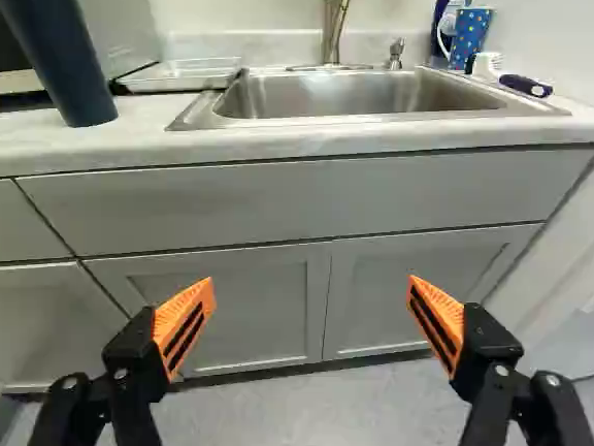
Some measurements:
Find the distance between the sink cabinet at pixel [315, 197] and the camera. Give it in m.
Answer: 0.401 meters.
depth from camera for pixel [321, 177]
Give it in m.
Answer: 0.378 meters.
What's the range from the camera to pixel [252, 235]? Give it in m.
Answer: 0.433 meters.
Would pixel [482, 5] be more than 0.4 meters from the camera in this shot?
Answer: Yes.
How far off is pixel [264, 12] from whoever took this picture? Give it in m.
Answer: 0.738 meters.
From this vantage point, how far off is pixel [529, 35]? Give it in m.
Answer: 0.519 meters.
